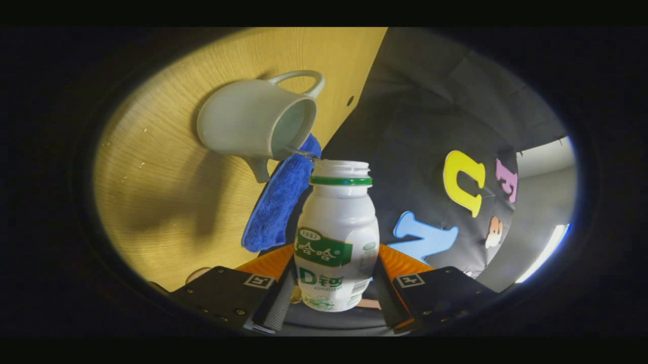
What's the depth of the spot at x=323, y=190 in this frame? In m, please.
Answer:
about 0.091 m
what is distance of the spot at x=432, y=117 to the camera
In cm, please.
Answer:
about 44.8 cm
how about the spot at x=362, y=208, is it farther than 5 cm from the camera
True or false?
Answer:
true
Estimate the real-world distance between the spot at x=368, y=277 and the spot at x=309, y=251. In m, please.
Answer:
about 0.060 m
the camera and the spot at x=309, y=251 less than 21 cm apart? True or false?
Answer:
true
